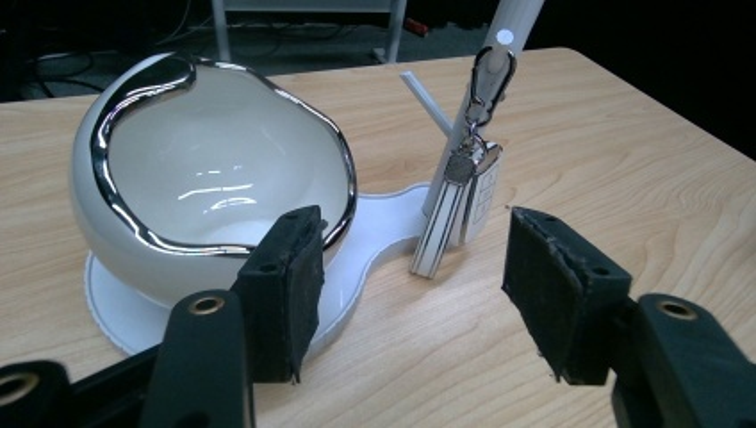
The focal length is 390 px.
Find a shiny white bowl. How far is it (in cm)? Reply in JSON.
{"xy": [209, 154], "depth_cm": 23.5}
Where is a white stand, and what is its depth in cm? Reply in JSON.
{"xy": [389, 220], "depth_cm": 28.5}
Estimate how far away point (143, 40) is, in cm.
141.6
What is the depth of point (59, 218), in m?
0.26
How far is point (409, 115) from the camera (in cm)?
41.1
